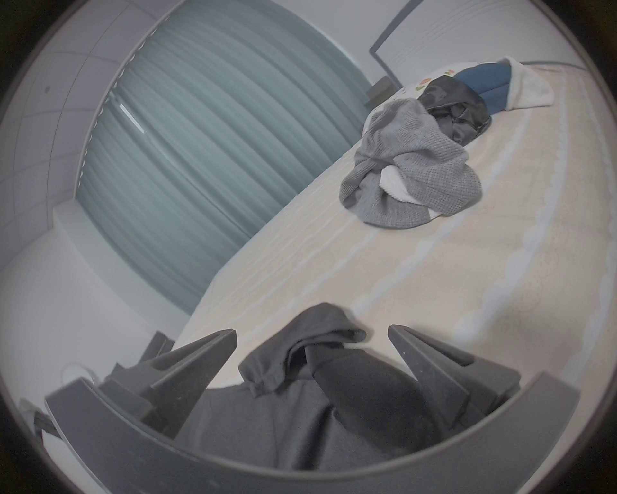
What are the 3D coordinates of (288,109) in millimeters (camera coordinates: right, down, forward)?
(-150, -1059, 1047)

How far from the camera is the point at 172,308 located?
5.979 feet

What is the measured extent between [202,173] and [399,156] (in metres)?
1.552

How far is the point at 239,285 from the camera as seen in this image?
0.500 m

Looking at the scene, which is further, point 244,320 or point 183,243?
point 183,243

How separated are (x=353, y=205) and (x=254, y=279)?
0.308 m

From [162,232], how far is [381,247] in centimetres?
204.8

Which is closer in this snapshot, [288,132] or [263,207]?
[288,132]

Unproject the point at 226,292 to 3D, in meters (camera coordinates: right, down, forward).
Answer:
(-0.309, 0.167, 0.579)

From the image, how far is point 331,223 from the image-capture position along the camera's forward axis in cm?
33.0

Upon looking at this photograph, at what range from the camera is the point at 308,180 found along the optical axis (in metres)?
1.312

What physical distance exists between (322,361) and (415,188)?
0.182 meters

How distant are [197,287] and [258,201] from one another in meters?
1.327

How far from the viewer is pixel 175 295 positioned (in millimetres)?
1818

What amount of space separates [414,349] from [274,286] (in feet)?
0.906

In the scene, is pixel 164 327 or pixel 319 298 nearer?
pixel 319 298

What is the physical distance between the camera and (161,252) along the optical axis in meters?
1.524

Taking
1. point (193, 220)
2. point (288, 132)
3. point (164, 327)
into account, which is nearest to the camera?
point (288, 132)

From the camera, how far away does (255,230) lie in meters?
1.482

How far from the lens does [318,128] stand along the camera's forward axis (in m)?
1.127

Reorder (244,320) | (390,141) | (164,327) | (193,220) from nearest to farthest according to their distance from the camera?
(390,141)
(244,320)
(193,220)
(164,327)

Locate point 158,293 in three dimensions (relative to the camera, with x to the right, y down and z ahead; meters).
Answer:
(-2.054, 0.623, 1.764)

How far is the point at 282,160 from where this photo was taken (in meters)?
1.229
